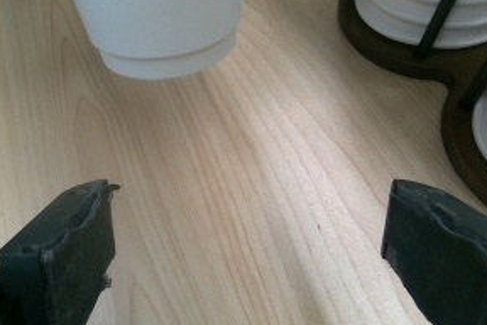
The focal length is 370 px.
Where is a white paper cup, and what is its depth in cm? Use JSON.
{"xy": [158, 21], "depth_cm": 12.3}
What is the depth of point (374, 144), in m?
0.192
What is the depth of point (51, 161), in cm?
21.9
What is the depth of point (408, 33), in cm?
19.1
